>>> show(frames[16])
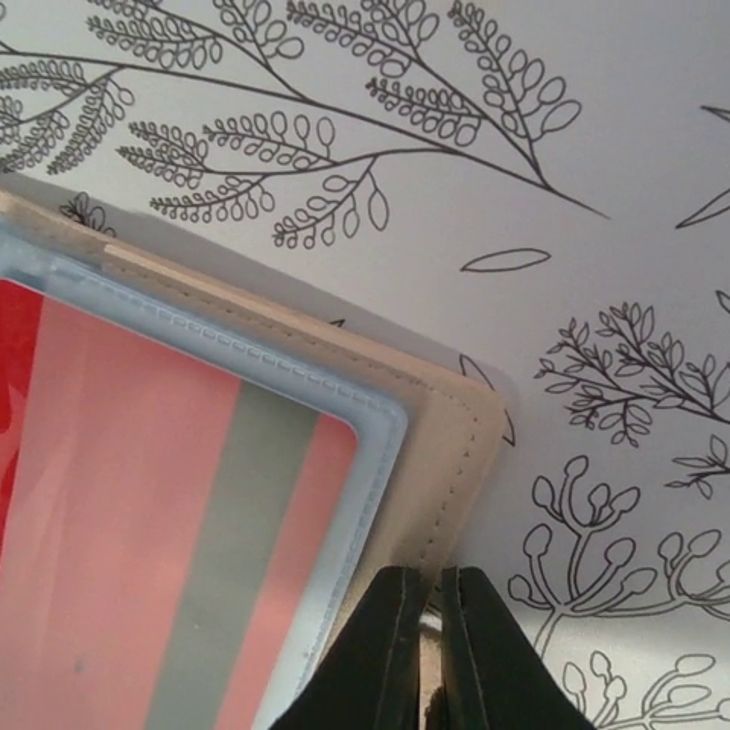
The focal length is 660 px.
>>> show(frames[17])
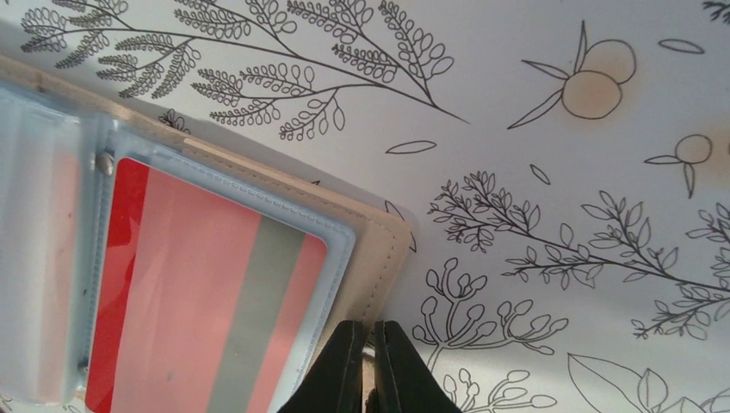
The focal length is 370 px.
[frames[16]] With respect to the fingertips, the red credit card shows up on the left side of the frame.
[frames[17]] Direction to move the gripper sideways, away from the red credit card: right.
